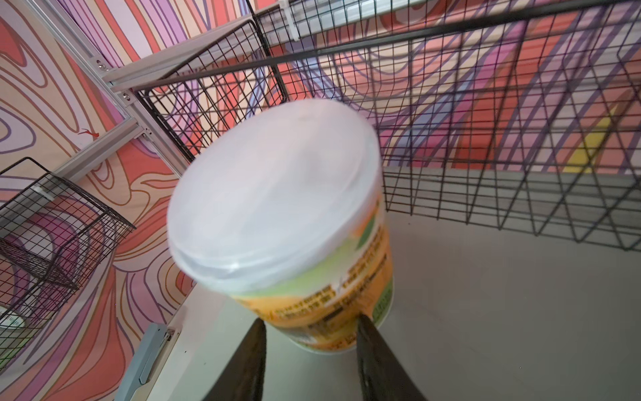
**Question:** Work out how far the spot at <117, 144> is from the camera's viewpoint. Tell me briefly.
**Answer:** The spot at <117, 144> sits 0.491 meters from the camera.

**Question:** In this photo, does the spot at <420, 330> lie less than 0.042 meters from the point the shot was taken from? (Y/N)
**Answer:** N.

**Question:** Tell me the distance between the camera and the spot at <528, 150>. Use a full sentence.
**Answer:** The z-distance from the camera to the spot at <528, 150> is 0.254 meters.

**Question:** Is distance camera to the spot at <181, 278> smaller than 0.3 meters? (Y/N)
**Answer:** N.

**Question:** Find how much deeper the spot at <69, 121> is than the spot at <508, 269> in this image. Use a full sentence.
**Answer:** The spot at <69, 121> sits deeper in the scene than the spot at <508, 269>, by 0.335 meters.

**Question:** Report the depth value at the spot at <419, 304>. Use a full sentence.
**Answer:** Seen from the camera, the spot at <419, 304> lies at a depth of 0.110 meters.

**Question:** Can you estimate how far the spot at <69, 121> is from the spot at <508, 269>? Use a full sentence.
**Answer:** The spot at <508, 269> and the spot at <69, 121> are 0.678 meters apart.

